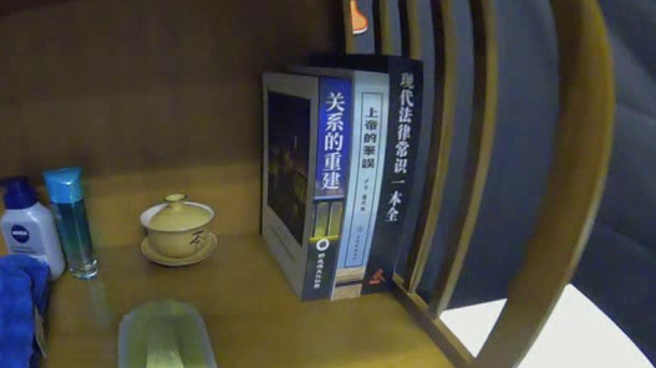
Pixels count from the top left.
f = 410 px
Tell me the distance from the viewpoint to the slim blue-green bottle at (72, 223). approximately 34.5 cm
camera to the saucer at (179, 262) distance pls approximately 40.2 cm
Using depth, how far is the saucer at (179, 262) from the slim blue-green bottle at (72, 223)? approximately 12.4 cm
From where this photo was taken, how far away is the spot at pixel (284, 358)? approximately 29.4 cm
